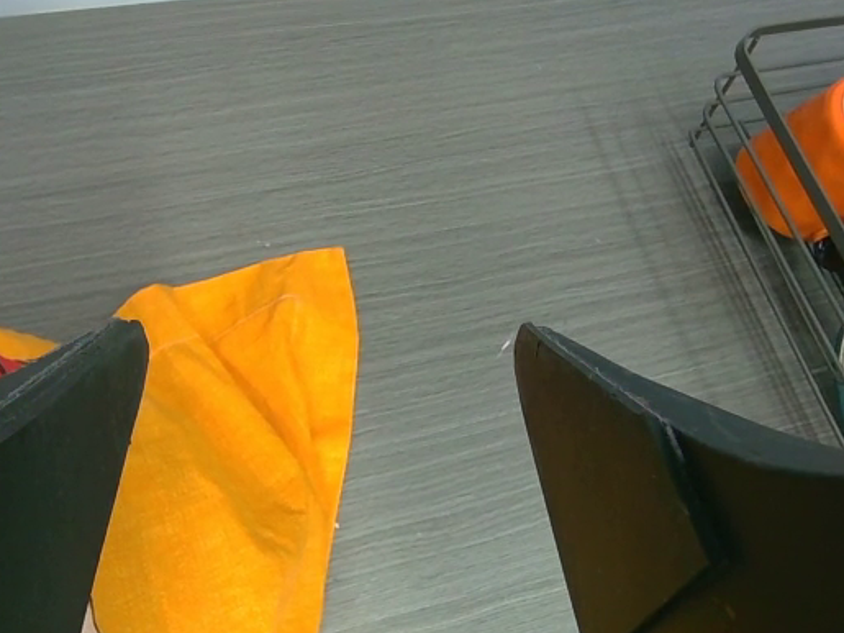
[INFO] fingertip plane to the orange mug at (828, 123): 23 cm
[INFO] camera depth of the orange cloth at (217, 548): 28 cm
